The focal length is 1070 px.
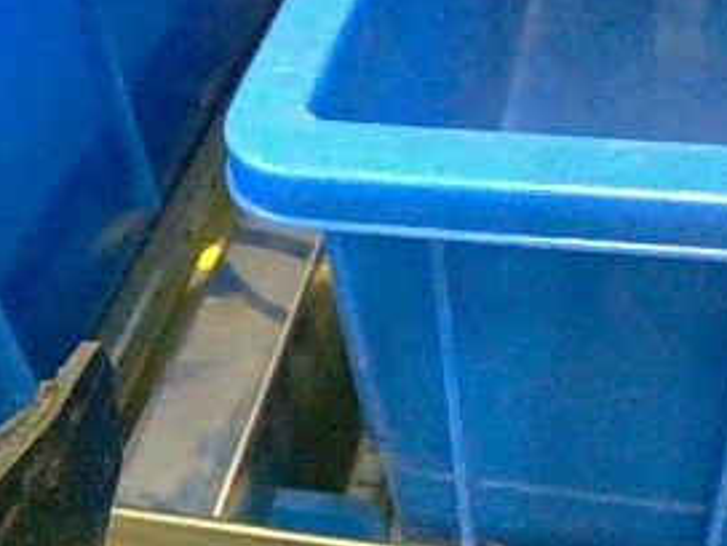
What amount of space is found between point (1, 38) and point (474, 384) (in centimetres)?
17.2

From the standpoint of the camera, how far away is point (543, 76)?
508 millimetres

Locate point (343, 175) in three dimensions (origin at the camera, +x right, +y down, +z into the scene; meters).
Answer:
(-0.003, -0.019, 0.200)

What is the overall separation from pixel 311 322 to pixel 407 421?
11.7 cm

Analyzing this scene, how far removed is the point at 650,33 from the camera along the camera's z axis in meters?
0.525

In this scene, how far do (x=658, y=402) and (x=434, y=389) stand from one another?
5.4cm

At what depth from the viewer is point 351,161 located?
7.93 inches

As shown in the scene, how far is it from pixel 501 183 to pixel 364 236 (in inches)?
1.50

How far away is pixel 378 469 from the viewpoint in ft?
1.093

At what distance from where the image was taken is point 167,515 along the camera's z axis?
32.4cm

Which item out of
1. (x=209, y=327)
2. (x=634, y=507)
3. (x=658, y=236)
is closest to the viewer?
(x=658, y=236)

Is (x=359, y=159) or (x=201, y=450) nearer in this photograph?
(x=359, y=159)

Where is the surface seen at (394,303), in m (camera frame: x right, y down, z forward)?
(0.007, 0.006, 0.239)

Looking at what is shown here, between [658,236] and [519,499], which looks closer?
[658,236]

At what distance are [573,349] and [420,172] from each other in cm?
6.3

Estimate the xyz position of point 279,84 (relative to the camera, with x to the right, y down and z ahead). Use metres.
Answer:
(-0.017, -0.040, 0.223)

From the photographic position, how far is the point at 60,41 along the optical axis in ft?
1.140

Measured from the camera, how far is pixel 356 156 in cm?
20.3

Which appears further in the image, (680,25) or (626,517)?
(680,25)

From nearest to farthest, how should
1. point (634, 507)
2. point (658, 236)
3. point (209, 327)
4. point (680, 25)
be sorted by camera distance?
point (658, 236), point (634, 507), point (209, 327), point (680, 25)

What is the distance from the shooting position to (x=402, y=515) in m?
0.317

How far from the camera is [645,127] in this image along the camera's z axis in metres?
0.477

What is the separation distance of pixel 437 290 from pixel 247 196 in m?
0.045
